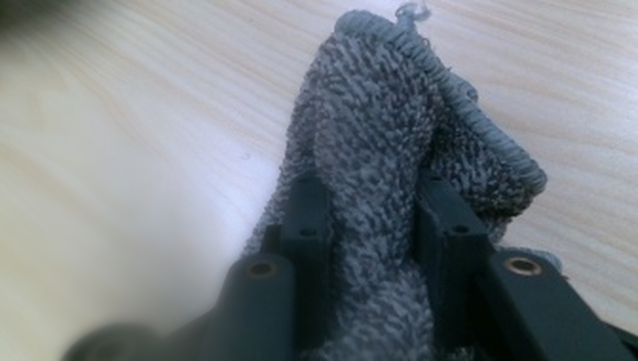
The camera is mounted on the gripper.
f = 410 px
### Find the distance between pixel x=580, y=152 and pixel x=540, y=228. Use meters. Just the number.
0.039

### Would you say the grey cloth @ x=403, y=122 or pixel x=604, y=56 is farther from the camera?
pixel x=604, y=56

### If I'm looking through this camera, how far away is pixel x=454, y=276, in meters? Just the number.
0.073

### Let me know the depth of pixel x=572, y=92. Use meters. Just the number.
0.171

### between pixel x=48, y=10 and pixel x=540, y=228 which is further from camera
pixel x=48, y=10

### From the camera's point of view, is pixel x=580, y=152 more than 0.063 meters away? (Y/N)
Y

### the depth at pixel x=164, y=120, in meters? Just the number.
0.187

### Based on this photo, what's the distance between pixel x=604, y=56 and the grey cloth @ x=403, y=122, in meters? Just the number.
0.150

